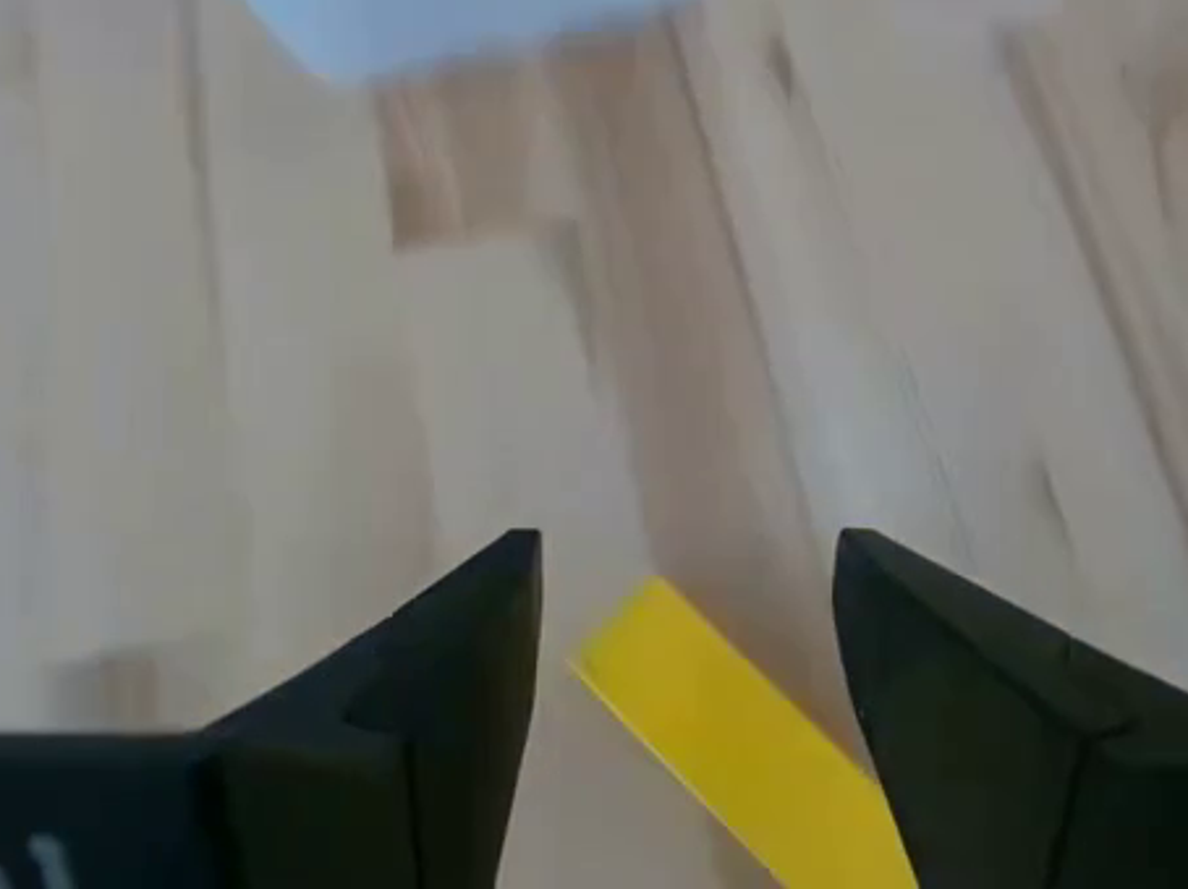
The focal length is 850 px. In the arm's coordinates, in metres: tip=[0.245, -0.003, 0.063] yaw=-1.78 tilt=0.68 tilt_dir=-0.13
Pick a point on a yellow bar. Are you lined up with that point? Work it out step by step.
Yellow bar: pixel (747, 759)
Spot straight below the gripper: (686, 615)
Error right in the picture ≈ 0.011 m
Error up in the picture ≈ -0.027 m
Picture right, in the arm's axes = (cos(yaw), sin(yaw)) = (cos(-1.78), sin(-1.78)) = (-0.208, -0.978)
Picture up, in the arm's axes = (-sin(yaw), cos(yaw)) = (0.978, -0.208)
Move = error right * picture right + error up * picture up = 0.011 * (-0.208, -0.978) + (-0.027) * (0.978, -0.208) = (-0.029, -0.005) m
New position = tip + move = (0.245, -0.003) + (-0.029, -0.005) = (0.216, -0.008) m
Distance to move = sqrt((-0.029)^2 + (-0.005)^2) = 0.029 m
Lined up (within 0.02 m)? 0.029 >= 0.02, so no
